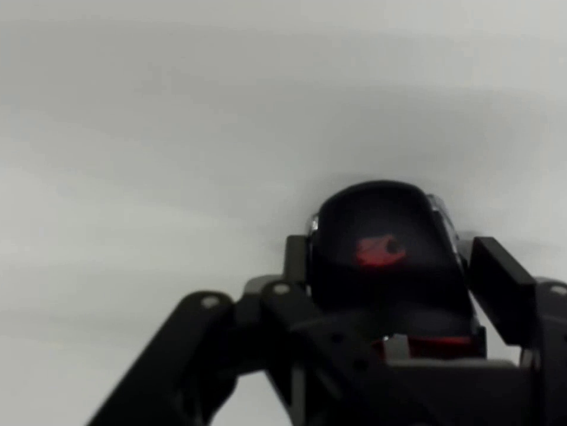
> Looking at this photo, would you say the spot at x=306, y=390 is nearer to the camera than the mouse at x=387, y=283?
yes
